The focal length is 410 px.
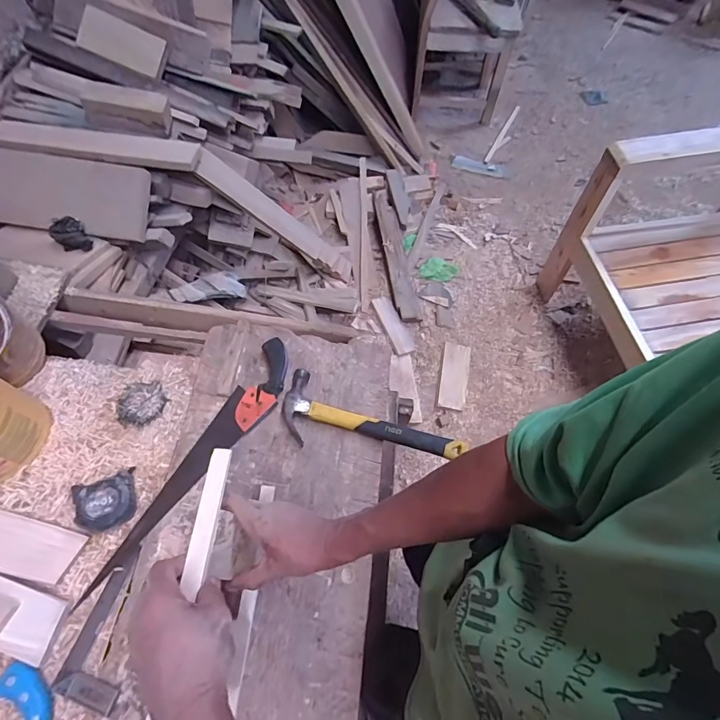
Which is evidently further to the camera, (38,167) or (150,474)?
(38,167)

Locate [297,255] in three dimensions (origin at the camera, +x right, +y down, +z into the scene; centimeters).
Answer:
(-26.4, -44.3, 173.0)

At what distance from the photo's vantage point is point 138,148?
1.105 m

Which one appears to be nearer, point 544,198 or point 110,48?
point 110,48

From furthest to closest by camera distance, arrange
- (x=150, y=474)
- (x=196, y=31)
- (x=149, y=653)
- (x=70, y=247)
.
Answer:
(x=196, y=31) → (x=70, y=247) → (x=150, y=474) → (x=149, y=653)

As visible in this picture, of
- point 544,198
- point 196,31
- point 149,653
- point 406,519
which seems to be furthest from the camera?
point 544,198

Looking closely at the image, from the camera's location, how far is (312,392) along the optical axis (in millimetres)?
769

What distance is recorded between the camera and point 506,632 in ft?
0.984

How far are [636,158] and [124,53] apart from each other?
5.023ft

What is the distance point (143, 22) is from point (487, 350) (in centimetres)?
154.9

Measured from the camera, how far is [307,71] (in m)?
1.687

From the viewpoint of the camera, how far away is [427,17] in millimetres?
1798

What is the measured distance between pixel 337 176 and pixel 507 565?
6.468 ft

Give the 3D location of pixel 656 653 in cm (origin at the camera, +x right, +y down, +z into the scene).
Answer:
(15.2, 15.1, 21.1)

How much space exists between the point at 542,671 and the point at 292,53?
1.985 meters

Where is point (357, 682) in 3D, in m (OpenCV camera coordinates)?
(-0.003, 0.445, 0.567)

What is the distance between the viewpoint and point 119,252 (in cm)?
115.8

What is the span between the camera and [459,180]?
2.229 metres

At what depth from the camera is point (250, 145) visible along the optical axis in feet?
4.456

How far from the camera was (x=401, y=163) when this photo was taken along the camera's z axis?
2.082m

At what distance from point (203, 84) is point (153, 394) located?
1.042m

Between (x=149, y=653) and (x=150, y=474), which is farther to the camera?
(x=150, y=474)

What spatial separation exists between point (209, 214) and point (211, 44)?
19.44 inches
